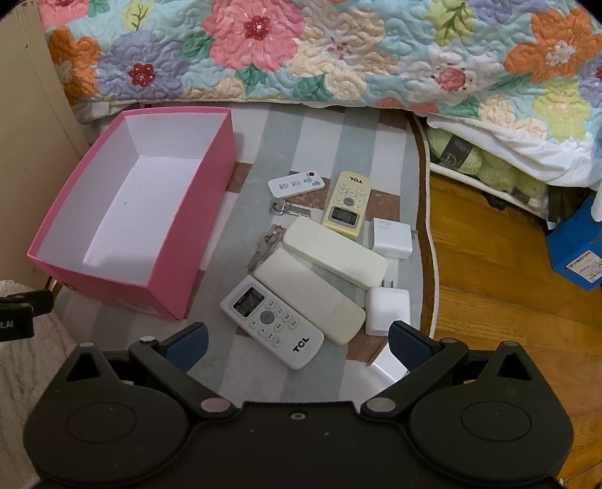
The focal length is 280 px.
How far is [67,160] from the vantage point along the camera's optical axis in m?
0.319

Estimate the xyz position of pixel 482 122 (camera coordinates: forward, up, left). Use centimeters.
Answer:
(32.4, 21.4, -28.7)

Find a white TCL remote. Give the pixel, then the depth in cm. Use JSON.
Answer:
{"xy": [271, 320], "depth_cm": 31.8}

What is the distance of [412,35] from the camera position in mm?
232

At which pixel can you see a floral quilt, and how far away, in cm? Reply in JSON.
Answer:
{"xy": [320, 49], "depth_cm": 32.2}

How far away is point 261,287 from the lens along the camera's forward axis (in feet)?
1.107

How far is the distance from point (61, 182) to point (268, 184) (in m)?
0.349

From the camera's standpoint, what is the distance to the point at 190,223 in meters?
0.300

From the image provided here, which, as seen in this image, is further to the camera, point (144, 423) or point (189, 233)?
point (189, 233)

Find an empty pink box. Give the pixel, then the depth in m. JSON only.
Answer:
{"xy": [203, 181], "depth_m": 0.316}

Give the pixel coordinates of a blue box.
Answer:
(576, 248)

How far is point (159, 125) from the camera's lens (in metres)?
0.386

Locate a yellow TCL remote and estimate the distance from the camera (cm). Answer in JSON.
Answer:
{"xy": [346, 203], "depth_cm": 40.3}

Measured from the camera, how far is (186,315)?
32.4cm

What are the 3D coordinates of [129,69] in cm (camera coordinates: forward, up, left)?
(30.4, 29.8, 25.9)

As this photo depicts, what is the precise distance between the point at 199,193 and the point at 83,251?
0.731 feet

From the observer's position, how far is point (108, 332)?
303 millimetres

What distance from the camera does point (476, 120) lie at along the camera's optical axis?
32.9 cm

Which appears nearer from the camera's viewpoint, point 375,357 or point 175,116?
point 375,357

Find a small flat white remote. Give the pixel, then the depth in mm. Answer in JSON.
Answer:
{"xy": [295, 184], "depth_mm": 424}

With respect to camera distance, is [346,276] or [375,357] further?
[346,276]

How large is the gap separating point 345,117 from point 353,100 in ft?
0.288

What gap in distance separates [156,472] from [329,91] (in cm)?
44.1
